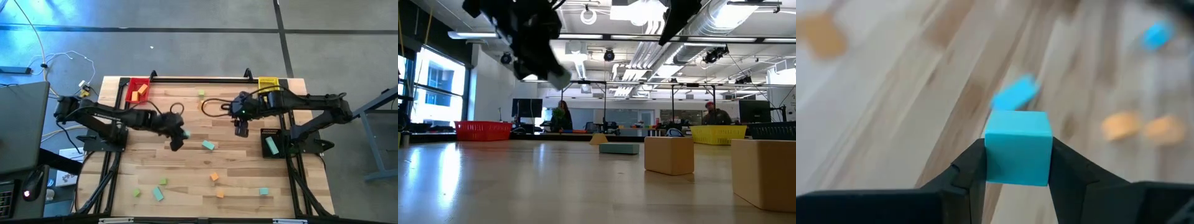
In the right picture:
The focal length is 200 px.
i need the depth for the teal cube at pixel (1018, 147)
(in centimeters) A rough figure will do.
About 9 centimeters

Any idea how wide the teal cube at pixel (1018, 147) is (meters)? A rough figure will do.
About 0.03 meters

